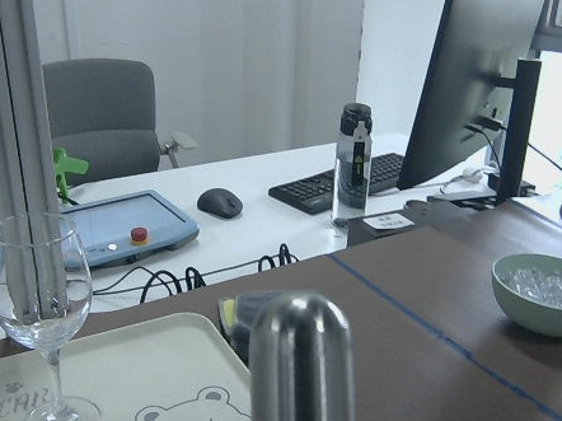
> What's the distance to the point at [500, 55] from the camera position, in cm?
Approx. 111.3 cm
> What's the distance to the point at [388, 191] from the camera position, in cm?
Approx. 132.9 cm
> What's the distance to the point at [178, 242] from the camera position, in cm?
Approx. 106.2 cm
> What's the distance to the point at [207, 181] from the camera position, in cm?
Approx. 138.3 cm
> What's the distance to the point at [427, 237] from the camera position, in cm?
Approx. 93.1 cm
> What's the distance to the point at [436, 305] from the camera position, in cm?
Approx. 74.9 cm
